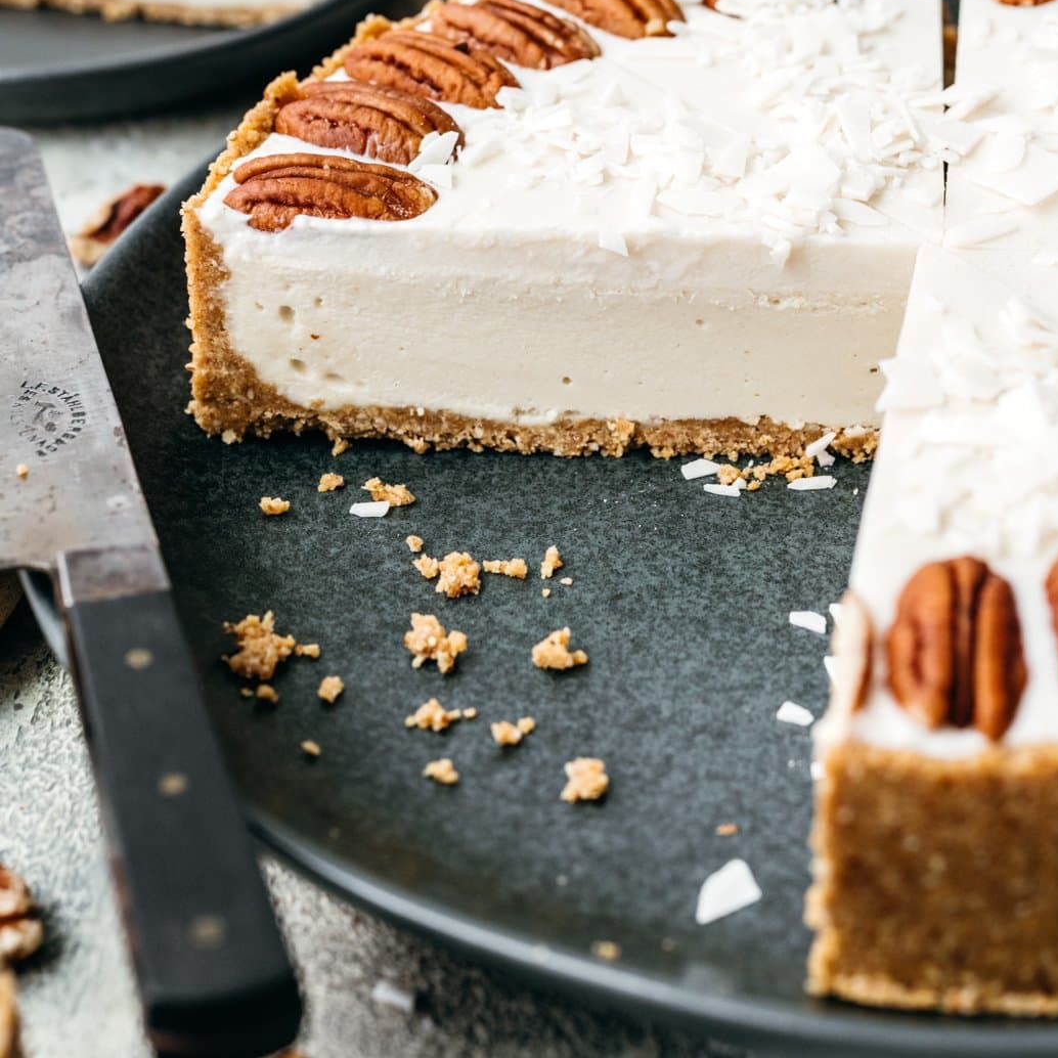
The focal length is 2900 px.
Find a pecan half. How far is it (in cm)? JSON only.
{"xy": [322, 189], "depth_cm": 46.8}
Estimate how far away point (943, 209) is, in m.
0.47
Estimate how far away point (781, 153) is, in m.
0.48
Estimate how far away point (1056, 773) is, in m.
0.38
